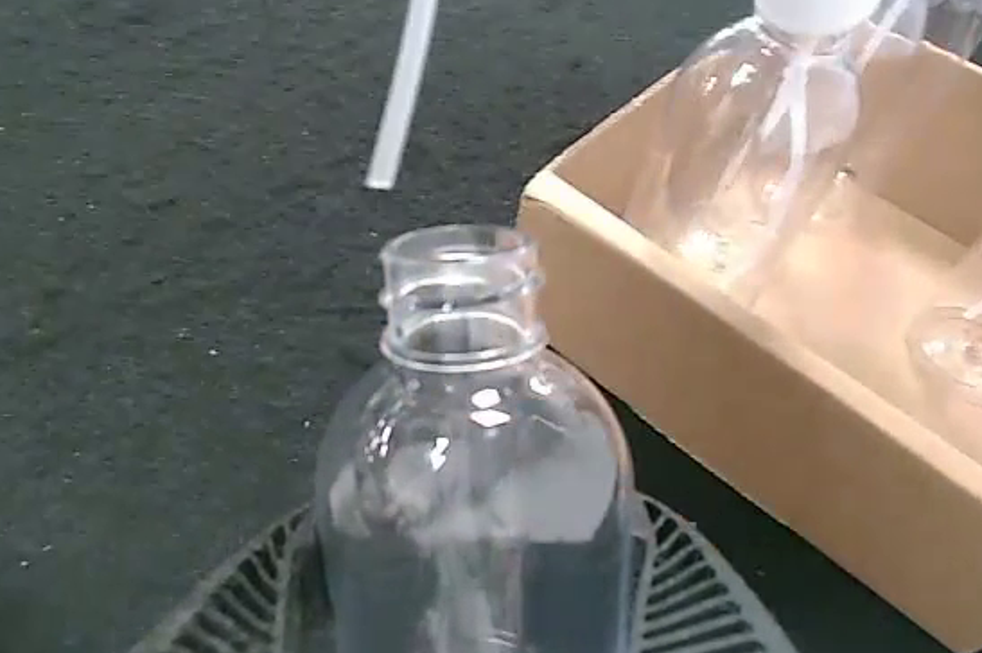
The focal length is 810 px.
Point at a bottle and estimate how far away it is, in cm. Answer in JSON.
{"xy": [765, 99], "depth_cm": 16.9}
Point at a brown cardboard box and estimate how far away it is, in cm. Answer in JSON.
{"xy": [792, 395], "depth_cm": 19.1}
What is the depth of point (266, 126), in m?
0.278
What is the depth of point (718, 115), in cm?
18.0
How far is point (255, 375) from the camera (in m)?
0.225
